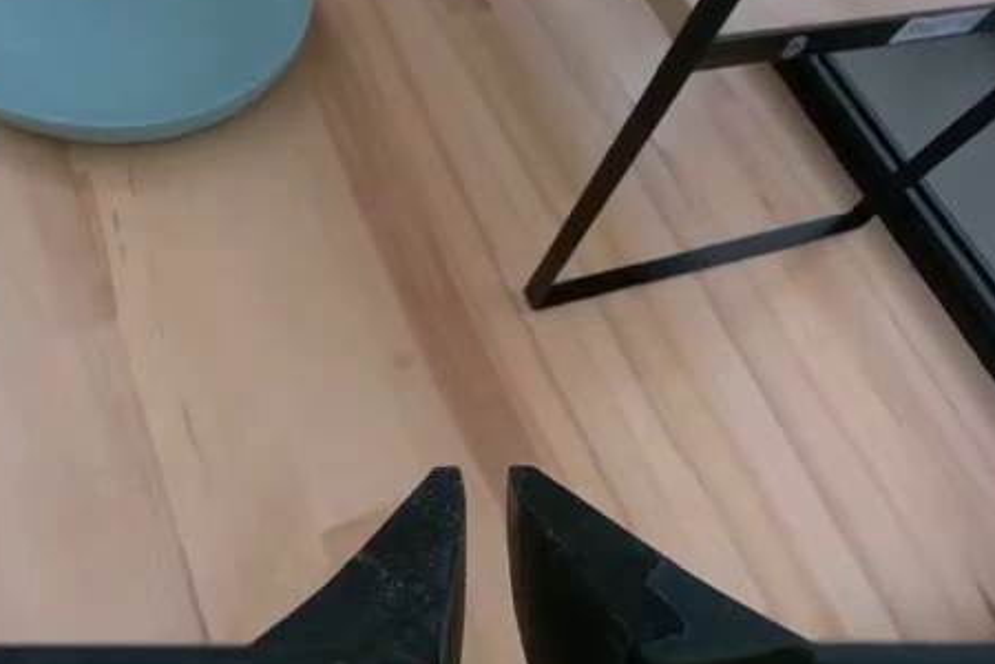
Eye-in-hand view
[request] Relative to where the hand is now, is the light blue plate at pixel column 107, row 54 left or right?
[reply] left
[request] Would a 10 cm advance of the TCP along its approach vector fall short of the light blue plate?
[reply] yes
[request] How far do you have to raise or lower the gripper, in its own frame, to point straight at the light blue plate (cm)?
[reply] 7.6 cm up
